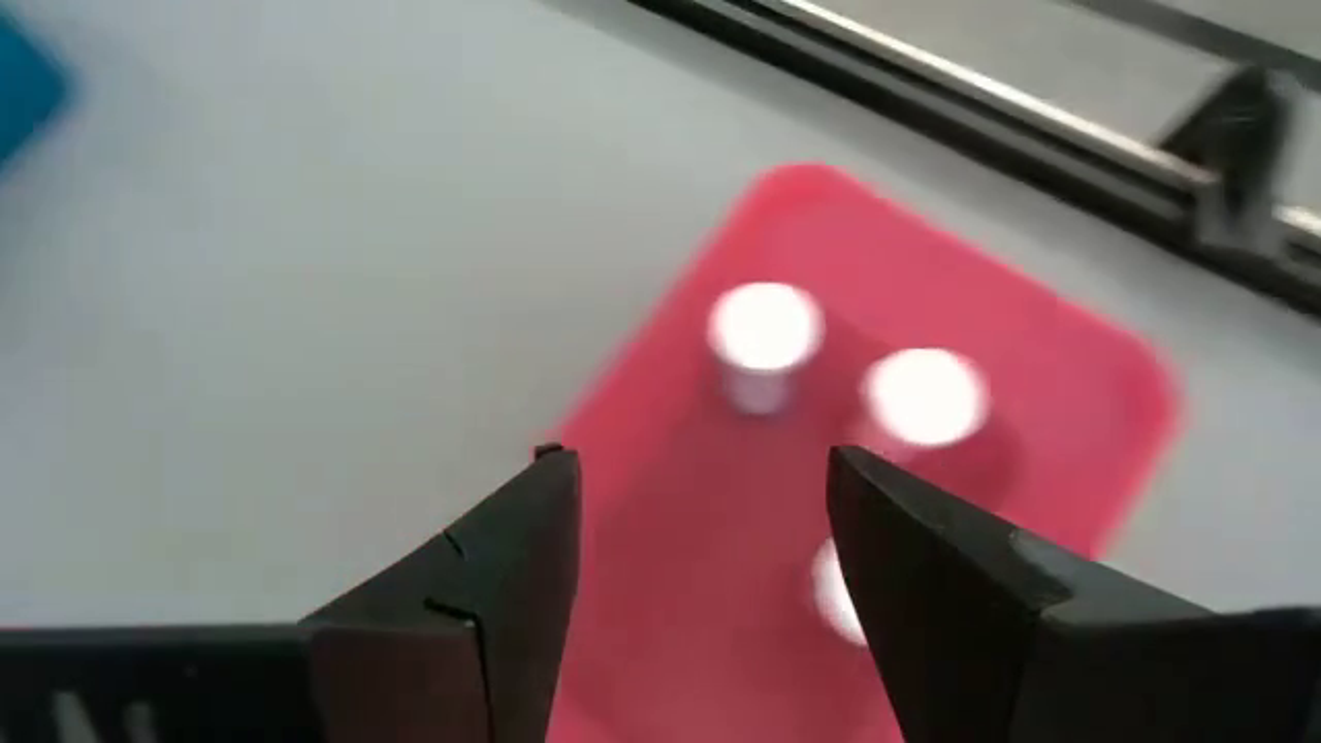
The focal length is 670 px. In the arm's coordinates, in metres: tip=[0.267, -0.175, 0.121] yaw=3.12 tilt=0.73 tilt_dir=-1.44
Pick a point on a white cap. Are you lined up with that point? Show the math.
White cap: pixel (923, 391)
Where the gripper would land if lowered straight down: (742, 563)
Gap right in the picture ~ 0.052 m
Gap up in the picture ~ 0.038 m
Picture right, in the arm's axes = (cos(yaw), sin(yaw)) = (cos(3.12), sin(3.12)) = (-1.000, 0.022)
Picture up, in the arm's axes = (-sin(yaw), cos(yaw)) = (-0.022, -1.000)
Move = gap right * picture right + gap up * picture up = 0.052 * (-1.000, 0.022) + 0.038 * (-0.022, -1.000) = (-0.053, -0.037) m
Goal = tip + move = (0.267, -0.175) + (-0.053, -0.037) = (0.214, -0.212) m
Distance to move = sqrt((-0.053)**2 + (-0.037)**2) = 0.065 m
Lined up (within 0.02 m)? 0.065 >= 0.02, so no
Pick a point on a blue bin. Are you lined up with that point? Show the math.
Blue bin: pixel (38, 73)
Where the gripper would land if lowered straight down: (742, 563)
Gap right in the picture ~ -0.328 m
Gap up in the picture ~ 0.229 m
Picture right, in the arm's axes = (cos(yaw), sin(yaw)) = (cos(3.12), sin(3.12)) = (-1.000, 0.022)
Picture up, in the arm's axes = (-sin(yaw), cos(yaw)) = (-0.022, -1.000)
Move = gap right * picture right + gap up * picture up = -0.328 * (-1.000, 0.022) + 0.229 * (-0.022, -1.000) = (0.323, -0.236) m
Goal = tip + move = (0.267, -0.175) + (0.323, -0.236) = (0.590, -0.411) m
Distance to move = sqrt(0.323**2 + (-0.236)**2) = 0.400 m
Lined up (within 0.02 m)? 0.400 >= 0.02, so no
